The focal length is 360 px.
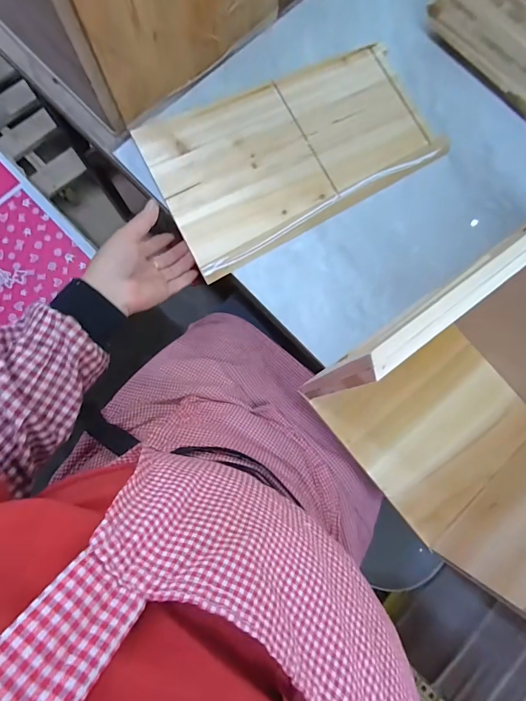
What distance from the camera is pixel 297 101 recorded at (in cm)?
48.3

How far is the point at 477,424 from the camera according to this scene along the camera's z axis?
43.1 cm

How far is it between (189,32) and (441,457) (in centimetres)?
60.3

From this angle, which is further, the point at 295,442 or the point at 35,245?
the point at 35,245

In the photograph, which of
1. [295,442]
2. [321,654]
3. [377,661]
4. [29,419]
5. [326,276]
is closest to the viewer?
[321,654]

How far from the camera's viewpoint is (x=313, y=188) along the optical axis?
464 mm

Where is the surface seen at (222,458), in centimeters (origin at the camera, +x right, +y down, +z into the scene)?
(-4.5, 12.0, 40.1)

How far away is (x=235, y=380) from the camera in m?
0.54

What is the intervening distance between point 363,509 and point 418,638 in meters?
0.28

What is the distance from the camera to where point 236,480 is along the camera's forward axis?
0.24 m

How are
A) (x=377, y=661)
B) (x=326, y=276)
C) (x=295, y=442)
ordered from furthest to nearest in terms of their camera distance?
(x=295, y=442), (x=326, y=276), (x=377, y=661)

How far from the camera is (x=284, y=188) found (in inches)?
18.25

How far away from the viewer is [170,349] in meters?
0.53

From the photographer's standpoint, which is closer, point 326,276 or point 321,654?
point 321,654

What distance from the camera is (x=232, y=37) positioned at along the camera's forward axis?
19.72 inches

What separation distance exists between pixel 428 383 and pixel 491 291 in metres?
0.21

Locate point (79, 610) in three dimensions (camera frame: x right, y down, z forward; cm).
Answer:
(-6.7, 9.4, 13.2)

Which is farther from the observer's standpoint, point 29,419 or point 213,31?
point 213,31

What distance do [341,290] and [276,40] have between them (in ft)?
1.26

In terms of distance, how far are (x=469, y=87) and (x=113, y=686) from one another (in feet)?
2.33

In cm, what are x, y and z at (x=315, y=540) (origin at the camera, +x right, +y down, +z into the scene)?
(3.3, 12.1, 23.1)

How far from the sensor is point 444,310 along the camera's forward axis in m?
0.23

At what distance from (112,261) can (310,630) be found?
1.142ft
